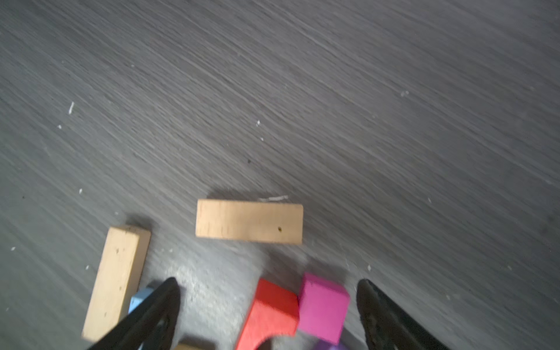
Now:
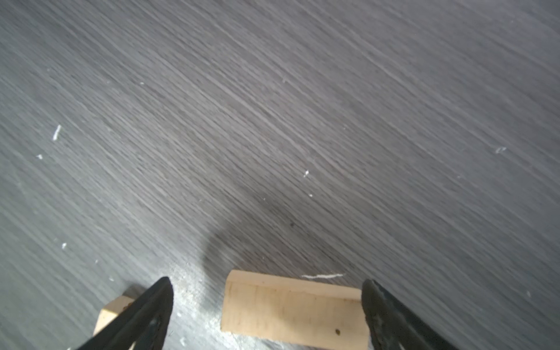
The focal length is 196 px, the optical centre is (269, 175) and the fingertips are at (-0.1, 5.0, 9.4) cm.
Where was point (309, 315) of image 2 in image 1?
[258, 219]
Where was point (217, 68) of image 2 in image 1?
[188, 49]
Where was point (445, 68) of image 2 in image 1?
[360, 35]
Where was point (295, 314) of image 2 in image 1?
[248, 219]
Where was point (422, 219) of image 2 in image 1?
[347, 150]
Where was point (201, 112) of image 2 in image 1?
[178, 83]
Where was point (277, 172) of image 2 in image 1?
[236, 123]
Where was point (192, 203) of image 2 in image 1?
[174, 152]
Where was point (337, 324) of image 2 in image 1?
[279, 223]
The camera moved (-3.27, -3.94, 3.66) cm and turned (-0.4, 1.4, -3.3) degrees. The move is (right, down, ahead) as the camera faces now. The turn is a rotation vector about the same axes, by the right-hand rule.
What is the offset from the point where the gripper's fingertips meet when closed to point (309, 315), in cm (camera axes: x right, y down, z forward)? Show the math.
Same point in image 1: (258, 219)
Lens distortion: small
Without the rotation = (258, 219) rotated by (0.4, -1.4, 3.3) degrees = (251, 217)
Shift in y = 217 - 315 = -98 px
Pixels from centre = 217 - 175 = 42 px
Depth = (focal length × move down - pixels from centre × move ahead) / shift = (196 × (-3.94) - 42 × 3.66) / (-98) = (-772.24 - 153.72) / (-98) = -925.96 / (-98) = 9.4 cm
Right of the camera ≈ 2.0 cm
Down from the camera ≈ 6.3 cm
From the fingertips = (right, down, depth) - fingertips = (2.0, 6.3, 9.4) - (-0.1, 5.0, 9.4) = (2.1, 1.3, 0.0) cm
If I closed now, would that point be between the fingertips? maybe
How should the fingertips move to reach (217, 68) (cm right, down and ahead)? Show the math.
Same point in image 1: (188, 49)
Lens distortion: small
Without the rotation = (188, 49) rotated by (0.4, -1.4, 3.3) degrees = (190, 41)
Shift in x = 190 - 217 = -27 px
Pixels from centre = 190 - 269 = -79 px
Depth = (focal length × move right - pixels from centre × move ahead) / shift = (196 × (-3.27) - (-79) × 3.66) / (-27) = (-640.92 - (-289.14)) / (-27) = -351.78 / (-27) = 13.0 cm
Right of the camera ≈ -3.4 cm
Down from the camera ≈ -6.7 cm
From the fingertips = (right, down, depth) - fingertips = (-3.4, -6.7, 13.0) - (-0.1, 5.0, 9.4) = (-3.3, -11.7, 3.6) cm
If I closed now, would that point be between the fingertips? no
